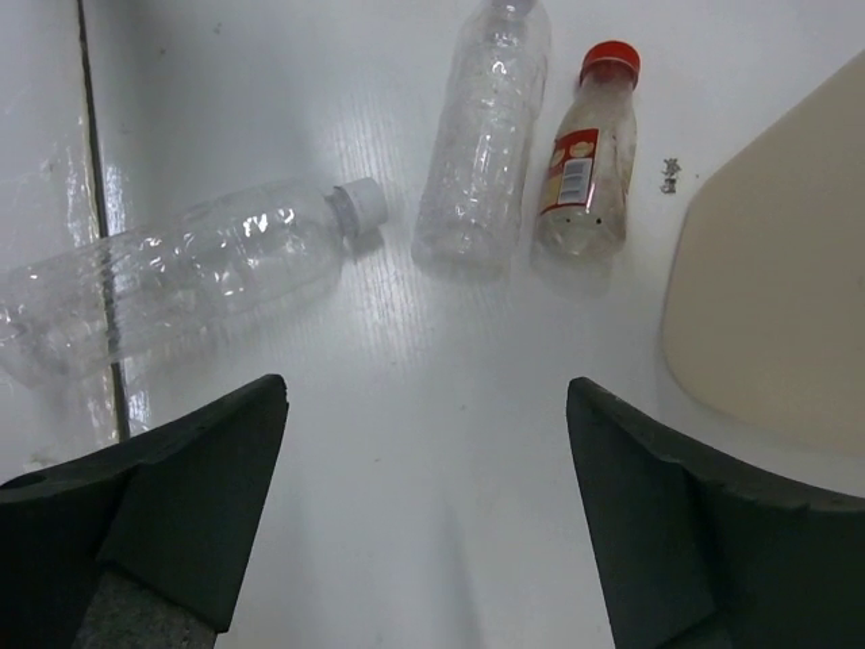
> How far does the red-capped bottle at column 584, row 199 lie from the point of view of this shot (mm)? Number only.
316
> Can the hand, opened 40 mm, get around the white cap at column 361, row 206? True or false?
True
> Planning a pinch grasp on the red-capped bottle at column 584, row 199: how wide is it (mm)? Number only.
51
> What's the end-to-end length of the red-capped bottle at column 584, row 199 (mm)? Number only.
151
